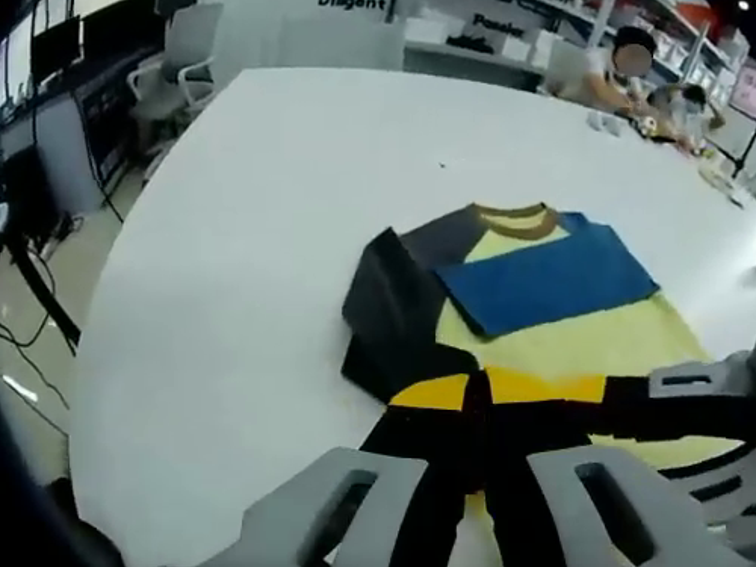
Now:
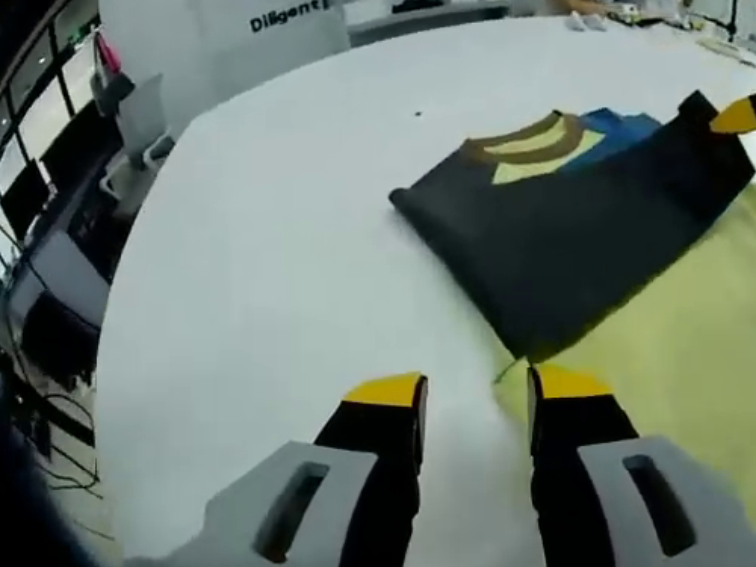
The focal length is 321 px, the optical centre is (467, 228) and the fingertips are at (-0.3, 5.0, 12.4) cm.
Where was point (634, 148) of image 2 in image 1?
[586, 250]
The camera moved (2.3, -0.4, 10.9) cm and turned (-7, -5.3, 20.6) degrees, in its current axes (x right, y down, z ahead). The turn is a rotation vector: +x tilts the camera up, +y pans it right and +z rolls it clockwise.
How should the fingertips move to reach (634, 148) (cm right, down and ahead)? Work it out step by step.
In image 1: (586, 250)
Lens distortion: too large to triangulate
Estimated depth ~ 26.4 cm
Right of the camera ~ 15.6 cm
Down from the camera ~ -7.4 cm
Offset = (right, down, depth) - fingertips = (15.6, -7.4, 26.4) - (-0.3, 5.0, 12.4) = (15.9, -12.4, 14.0) cm
Is that point where the fingertips would close? no
